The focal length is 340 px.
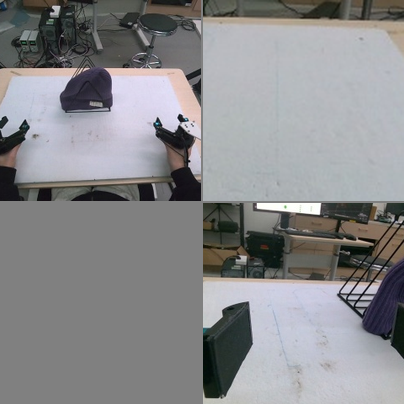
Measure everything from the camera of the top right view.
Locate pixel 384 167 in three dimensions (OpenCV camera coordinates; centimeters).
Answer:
(4.6, 3.9, 22.5)

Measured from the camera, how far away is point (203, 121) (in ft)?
0.799

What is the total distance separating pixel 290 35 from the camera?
39.2cm

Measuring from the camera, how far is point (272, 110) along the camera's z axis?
26.4cm

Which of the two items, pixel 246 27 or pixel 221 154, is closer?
pixel 221 154

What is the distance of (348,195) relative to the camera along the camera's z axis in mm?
203

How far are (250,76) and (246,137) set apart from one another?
0.086 metres

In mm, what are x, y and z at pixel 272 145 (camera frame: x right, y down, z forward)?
(-21, 29, 230)

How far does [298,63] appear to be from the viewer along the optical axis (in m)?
0.333

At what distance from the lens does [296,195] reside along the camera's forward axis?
198 mm

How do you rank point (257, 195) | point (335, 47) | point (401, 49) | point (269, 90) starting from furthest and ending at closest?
point (401, 49) > point (335, 47) > point (269, 90) > point (257, 195)

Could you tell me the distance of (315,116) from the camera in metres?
0.263

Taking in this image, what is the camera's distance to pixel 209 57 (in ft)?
1.090

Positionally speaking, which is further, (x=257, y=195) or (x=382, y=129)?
(x=382, y=129)

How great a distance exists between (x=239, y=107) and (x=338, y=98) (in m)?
0.080

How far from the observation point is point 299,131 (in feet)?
0.808

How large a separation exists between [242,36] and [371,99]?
16.6 centimetres

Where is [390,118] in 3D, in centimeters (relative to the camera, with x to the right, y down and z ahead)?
(6.0, 1.2, 27.0)

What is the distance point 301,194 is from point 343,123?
76mm

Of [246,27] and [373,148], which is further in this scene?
[246,27]

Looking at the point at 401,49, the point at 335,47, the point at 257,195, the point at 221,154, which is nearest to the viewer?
the point at 257,195

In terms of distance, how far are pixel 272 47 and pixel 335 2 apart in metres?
2.200

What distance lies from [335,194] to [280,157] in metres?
0.040
